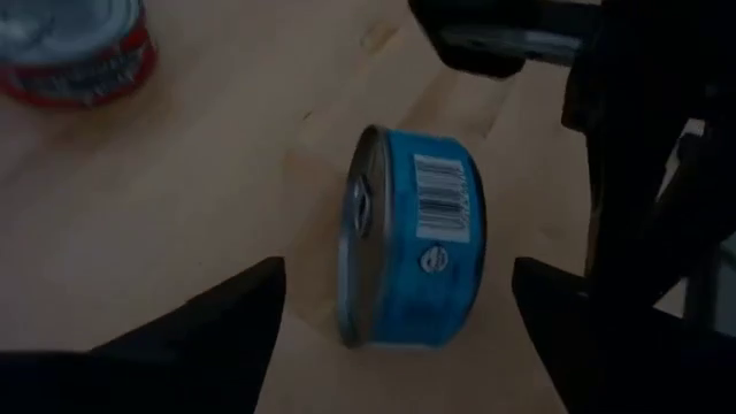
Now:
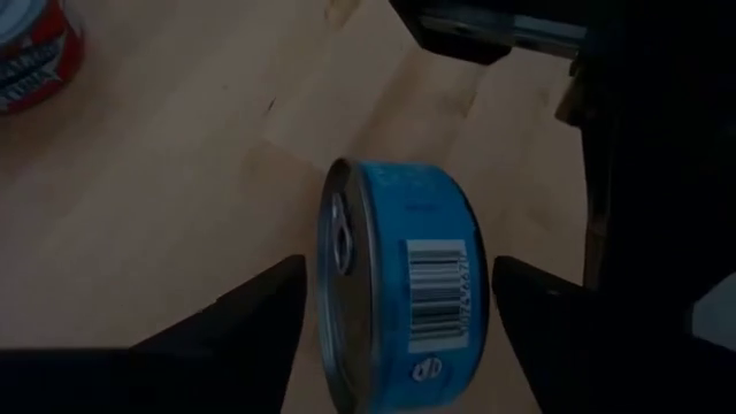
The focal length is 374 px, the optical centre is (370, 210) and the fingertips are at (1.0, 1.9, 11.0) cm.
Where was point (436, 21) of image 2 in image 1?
[457, 36]
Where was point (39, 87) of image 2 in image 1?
[118, 87]
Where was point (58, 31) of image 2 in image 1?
[139, 44]
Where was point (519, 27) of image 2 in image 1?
[529, 41]
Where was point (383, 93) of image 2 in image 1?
[410, 111]
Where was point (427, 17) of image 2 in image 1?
[449, 34]
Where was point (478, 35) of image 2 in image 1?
[493, 48]
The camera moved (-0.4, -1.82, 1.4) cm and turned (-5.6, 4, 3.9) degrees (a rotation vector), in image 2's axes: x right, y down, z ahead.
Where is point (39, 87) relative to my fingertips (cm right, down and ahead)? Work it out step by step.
Match in image 1: (118, 87)
Lens distortion: small
Without the rotation = (118, 87) rotated by (5.6, -4, -3.9) degrees = (58, 57)
Disparity in y = 57 - 87 = -30 px
Pixels from centre = 57 - 210 = -153 px
Depth = (focal length * move down - pixels from centre * move ahead) / disparity = (374 * (-1.82) - (-153) * 1.4) / (-30) = (-680.68 - (-214.2)) / (-30) = -466.48 / (-30) = 15.5 cm
Right of the camera ≈ -13.9 cm
Down from the camera ≈ -5.2 cm
Offset = (right, down, depth) - fingertips = (-13.9, -5.2, 15.5) - (1.0, 1.9, 11.0) = (-14.9, -7.1, 4.5) cm
Between the fingers? no
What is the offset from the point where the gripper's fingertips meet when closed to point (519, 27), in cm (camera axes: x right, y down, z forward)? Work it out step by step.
Match in image 1: (529, 41)
Lens distortion: small
Without the rotation = (529, 41) rotated by (5.6, -4, -3.9) degrees = (493, -10)
Disparity in y = -10 - 27 = -37 px
Pixels from centre = -10 - 210 = -220 px
Depth = (focal length * move down - pixels from centre * move ahead) / disparity = (374 * (-1.82) - (-220) * 1.4) / (-37) = (-680.68 - (-308)) / (-37) = -372.68 / (-37) = 10.1 cm
Right of the camera = (x - centre x) * depth / focal length = (519 - 370) * 10.1 / 374 = 4.0 cm
Down from the camera = (y - centre y) * depth / focal length = (27 - 210) * 10.1 / 374 = -4.9 cm
Offset = (right, down, depth) - fingertips = (4.0, -4.9, 10.1) - (1.0, 1.9, 11.0) = (3.0, -6.8, -0.9) cm
Between the fingers? no
